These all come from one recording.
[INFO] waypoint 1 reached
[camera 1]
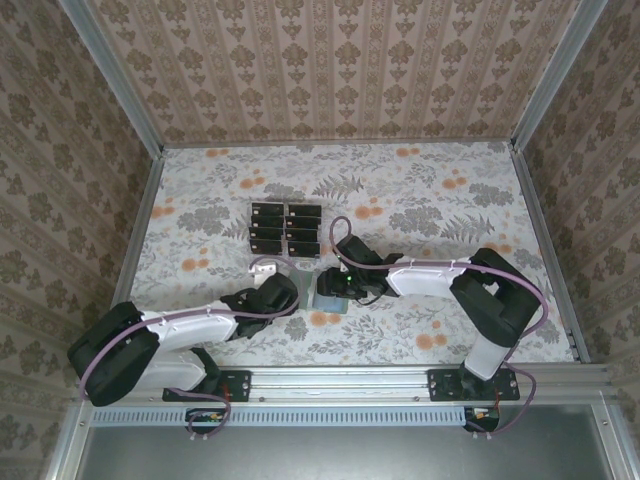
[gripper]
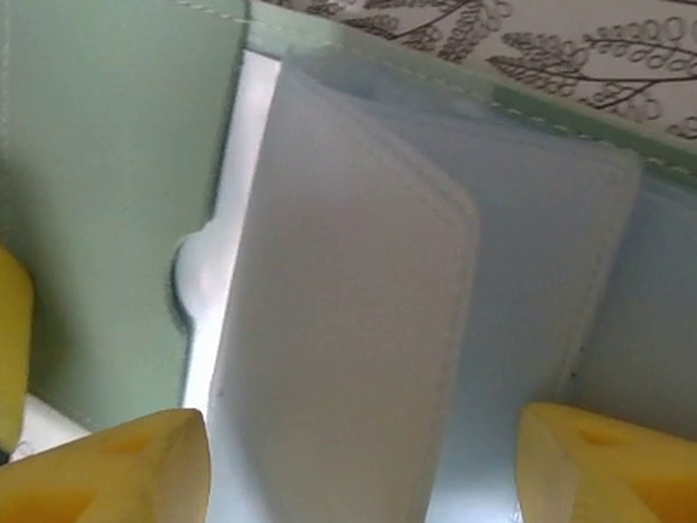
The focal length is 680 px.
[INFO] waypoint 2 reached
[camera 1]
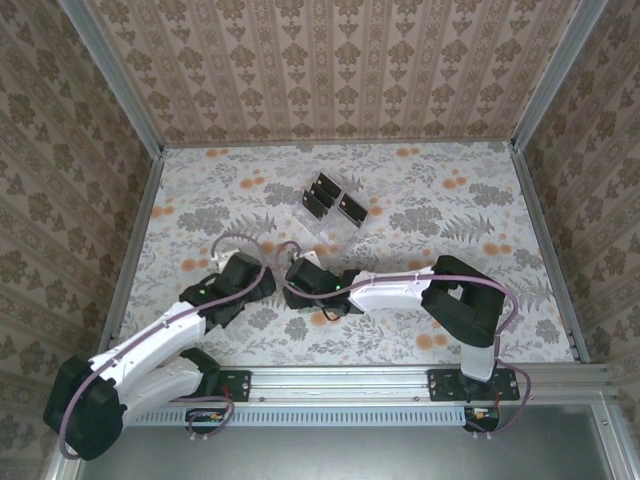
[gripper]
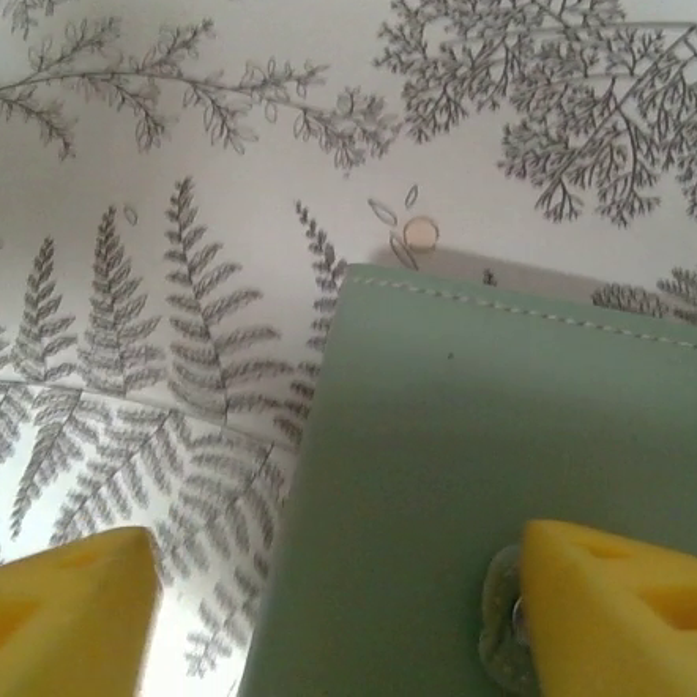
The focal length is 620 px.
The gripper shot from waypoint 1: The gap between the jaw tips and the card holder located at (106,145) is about 2.8 inches.
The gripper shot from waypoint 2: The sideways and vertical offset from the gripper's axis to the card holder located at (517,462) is 1.2 inches to the right and 0.3 inches up.
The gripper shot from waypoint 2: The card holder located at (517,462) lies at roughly 4.0 inches from the camera.
